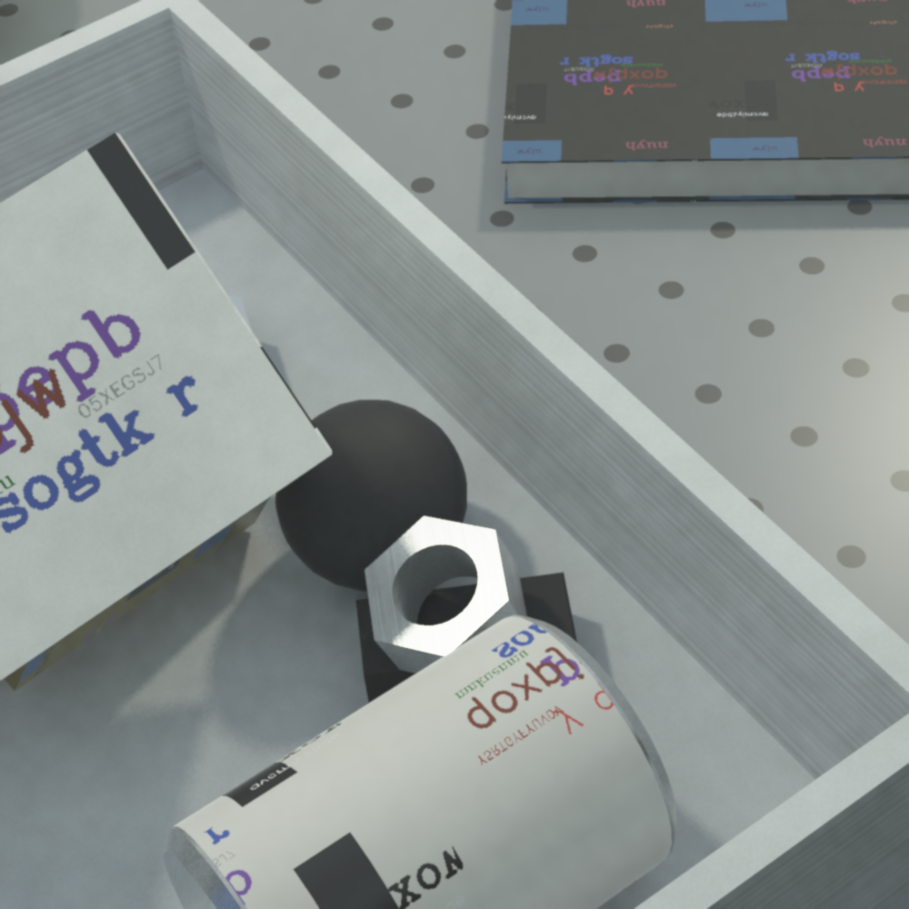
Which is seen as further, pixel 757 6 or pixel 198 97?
pixel 757 6

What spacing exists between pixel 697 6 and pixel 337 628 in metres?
0.30

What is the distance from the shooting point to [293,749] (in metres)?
0.55

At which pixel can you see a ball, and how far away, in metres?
[370, 488], 0.548 metres

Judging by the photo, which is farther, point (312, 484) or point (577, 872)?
point (312, 484)

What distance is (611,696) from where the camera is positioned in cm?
47.3

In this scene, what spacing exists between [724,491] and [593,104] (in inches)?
9.32

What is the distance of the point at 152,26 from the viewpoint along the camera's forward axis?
0.67 m

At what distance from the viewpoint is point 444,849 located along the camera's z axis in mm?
452

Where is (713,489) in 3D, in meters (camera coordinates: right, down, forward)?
(0.068, 0.009, 0.512)

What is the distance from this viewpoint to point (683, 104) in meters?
0.70

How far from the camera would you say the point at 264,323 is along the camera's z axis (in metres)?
0.67

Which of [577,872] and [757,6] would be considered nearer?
[577,872]

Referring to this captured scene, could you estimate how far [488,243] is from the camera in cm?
68.9

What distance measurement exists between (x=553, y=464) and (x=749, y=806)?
0.12 metres

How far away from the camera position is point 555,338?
21.74 inches

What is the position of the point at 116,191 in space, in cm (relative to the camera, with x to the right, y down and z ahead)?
(-8.5, -6.7, 49.4)

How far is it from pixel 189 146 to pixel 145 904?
0.30 meters
